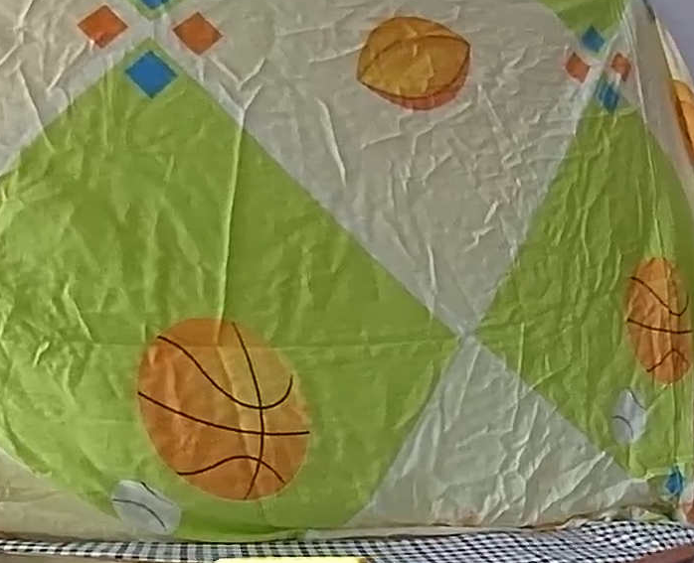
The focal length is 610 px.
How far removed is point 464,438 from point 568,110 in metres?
0.426

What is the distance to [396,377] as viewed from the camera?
0.571 metres

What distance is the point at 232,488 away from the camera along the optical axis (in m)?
0.502

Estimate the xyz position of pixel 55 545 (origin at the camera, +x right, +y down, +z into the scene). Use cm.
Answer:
(-25.9, 22.2, 45.4)

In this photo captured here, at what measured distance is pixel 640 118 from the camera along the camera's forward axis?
2.488ft

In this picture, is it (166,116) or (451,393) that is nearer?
(166,116)

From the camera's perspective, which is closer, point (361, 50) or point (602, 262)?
point (361, 50)

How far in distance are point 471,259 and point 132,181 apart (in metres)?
0.335

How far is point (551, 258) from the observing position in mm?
660

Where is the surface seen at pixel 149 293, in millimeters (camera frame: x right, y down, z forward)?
(-165, 6, 497)

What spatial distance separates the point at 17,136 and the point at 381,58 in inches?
14.25

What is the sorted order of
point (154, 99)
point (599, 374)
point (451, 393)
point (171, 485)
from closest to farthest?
1. point (171, 485)
2. point (154, 99)
3. point (451, 393)
4. point (599, 374)

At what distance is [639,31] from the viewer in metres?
0.797

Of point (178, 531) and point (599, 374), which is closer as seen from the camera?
point (178, 531)

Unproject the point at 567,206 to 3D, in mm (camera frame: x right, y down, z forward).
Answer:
(254, -100, 680)

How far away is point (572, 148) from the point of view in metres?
0.698

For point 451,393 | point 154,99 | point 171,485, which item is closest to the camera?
point 171,485

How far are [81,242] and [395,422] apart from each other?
329 mm

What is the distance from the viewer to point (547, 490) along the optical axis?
621 mm

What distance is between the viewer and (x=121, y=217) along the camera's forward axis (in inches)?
19.53

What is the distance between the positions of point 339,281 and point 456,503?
0.255 metres

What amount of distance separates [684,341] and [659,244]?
128 millimetres

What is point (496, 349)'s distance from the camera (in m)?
0.616
